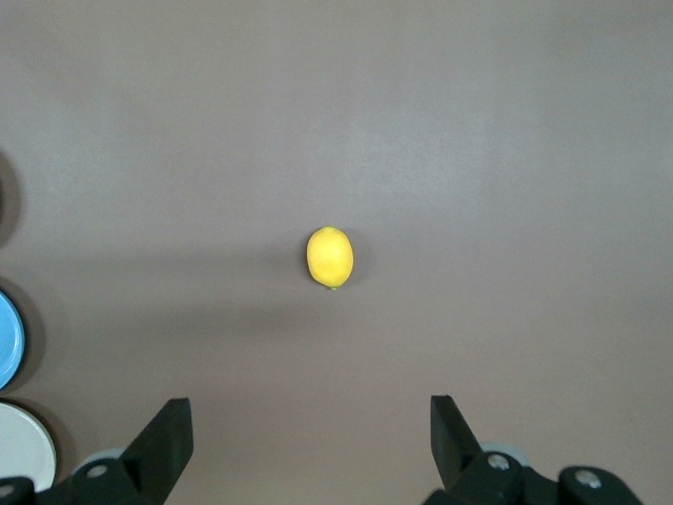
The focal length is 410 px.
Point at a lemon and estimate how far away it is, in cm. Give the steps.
Pixel: (328, 251)
Edge pixels: (330, 226), (330, 287)
Size in the image = 287 - 226 = 61 px
Real size: about 8.2 cm
Distance from the camera = focal length * real size / size in the image = 410 * 8.2 / 61 = 55.1 cm
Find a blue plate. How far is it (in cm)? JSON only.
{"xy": [13, 339], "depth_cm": 60.1}
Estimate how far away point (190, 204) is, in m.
0.60
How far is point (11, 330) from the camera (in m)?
0.60
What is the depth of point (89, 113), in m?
0.58
